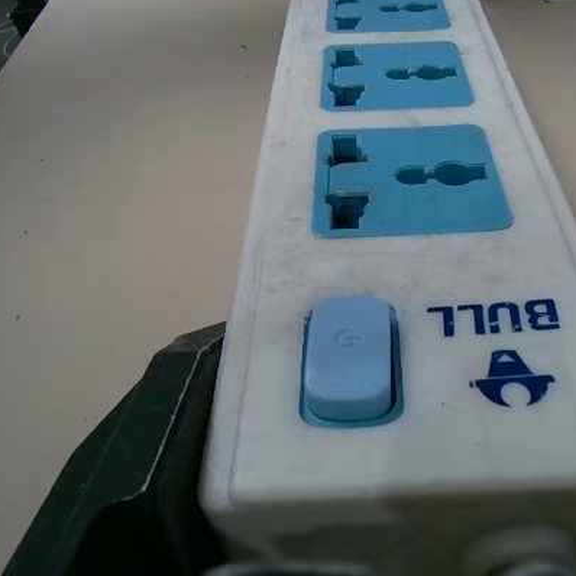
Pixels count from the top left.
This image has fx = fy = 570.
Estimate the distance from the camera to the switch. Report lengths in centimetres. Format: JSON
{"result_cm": 7.1}
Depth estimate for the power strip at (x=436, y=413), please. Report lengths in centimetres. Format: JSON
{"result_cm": 6.7}
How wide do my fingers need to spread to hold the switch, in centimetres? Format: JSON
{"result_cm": 1.1}
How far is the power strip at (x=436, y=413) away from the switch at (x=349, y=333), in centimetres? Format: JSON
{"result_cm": 1.4}
